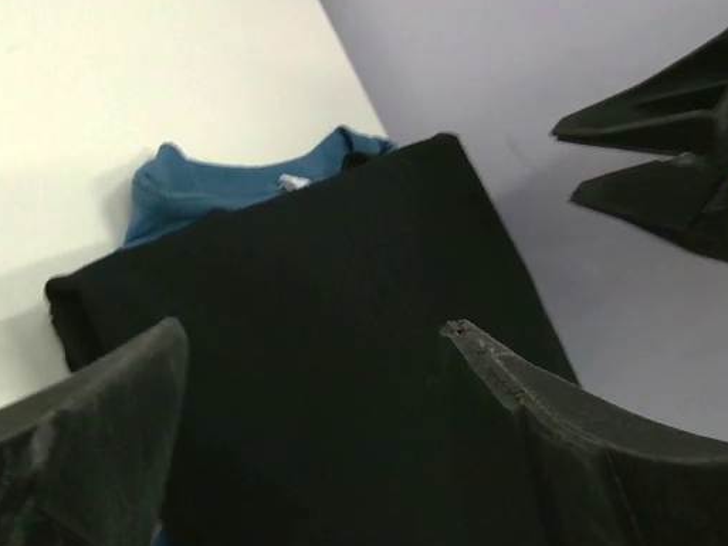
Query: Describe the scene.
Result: A black piece of fabric covers much of the view, with blue fabric showing behind its upper edge. They lie on a white surface, next to a greyish-lavender area. Dark gripper fingers reach in from the lower left and lower right, and more dark pointed fingers appear at the upper right.
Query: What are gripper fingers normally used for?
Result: They are used for grasping and holding objects.
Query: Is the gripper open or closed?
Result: It is open.
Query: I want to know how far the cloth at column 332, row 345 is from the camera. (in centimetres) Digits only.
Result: 23.9
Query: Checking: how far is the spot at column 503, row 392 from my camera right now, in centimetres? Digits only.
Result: 9.3
